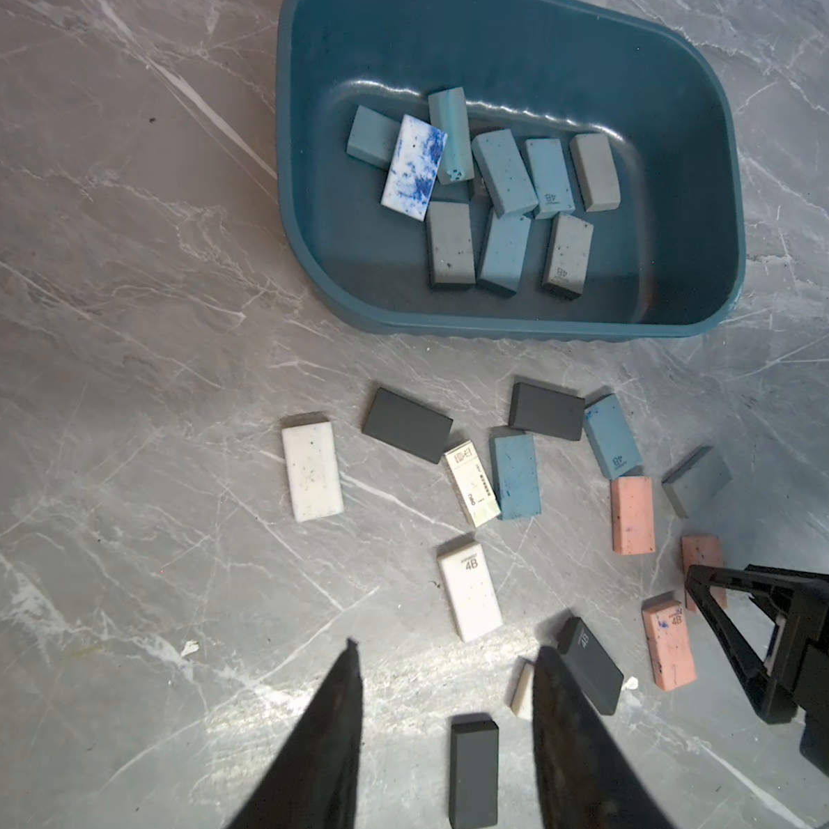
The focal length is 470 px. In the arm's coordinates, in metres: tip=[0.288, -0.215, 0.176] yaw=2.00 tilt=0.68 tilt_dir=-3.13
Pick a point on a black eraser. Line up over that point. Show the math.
Black eraser: at (593, 669)
Where the gripper would land: (356, 554)
Error right in the picture ~ 0.132 m
Error up in the picture ~ -0.063 m
Picture right, in the arm's axes = (cos(yaw), sin(yaw)) = (cos(2.00), sin(2.00)) = (-0.416, 0.909)
Picture up, in the arm's axes = (-sin(yaw), cos(yaw)) = (-0.909, -0.416)
Move = error right * picture right + error up * picture up = 0.132 * (-0.416, 0.909) + (-0.063) * (-0.909, -0.416) = (0.002, 0.146) m
Target = tip + move = (0.288, -0.215) + (0.002, 0.146) = (0.290, -0.069) m
Distance to move = sqrt(0.002**2 + 0.146**2) = 0.146 m
Lined up to begin with (within 0.02 m)? 0.146 >= 0.02, so no
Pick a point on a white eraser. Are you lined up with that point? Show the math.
White eraser: at (310, 443)
Where the gripper would land: (356, 554)
Error right in the picture ~ -0.026 m
Error up in the picture ~ 0.054 m
Picture right, in the arm's axes = (cos(yaw), sin(yaw)) = (cos(2.00), sin(2.00)) = (-0.416, 0.909)
Picture up, in the arm's axes = (-sin(yaw), cos(yaw)) = (-0.909, -0.416)
Move = error right * picture right + error up * picture up = -0.026 * (-0.416, 0.909) + 0.054 * (-0.909, -0.416) = (-0.038, -0.046) m
Target = tip + move = (0.288, -0.215) + (-0.038, -0.046) = (0.250, -0.261) m
Distance to move = sqrt((-0.038)**2 + (-0.046)**2) = 0.060 m
Lined up (within 0.02 m)? 0.060 >= 0.02, so no
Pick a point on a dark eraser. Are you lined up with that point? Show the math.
Dark eraser: at (403, 423)
Where the gripper would land: (356, 554)
Error right in the picture ~ 0.021 m
Error up in the picture ~ 0.065 m
Picture right, in the arm's axes = (cos(yaw), sin(yaw)) = (cos(2.00), sin(2.00)) = (-0.416, 0.909)
Picture up, in the arm's axes = (-sin(yaw), cos(yaw)) = (-0.909, -0.416)
Move = error right * picture right + error up * picture up = 0.021 * (-0.416, 0.909) + 0.065 * (-0.909, -0.416) = (-0.068, -0.008) m
Target = tip + move = (0.288, -0.215) + (-0.068, -0.008) = (0.220, -0.223) m
Distance to move = sqrt((-0.068)**2 + (-0.008)**2) = 0.068 m
Lined up (within 0.02 m)? 0.068 >= 0.02, so no
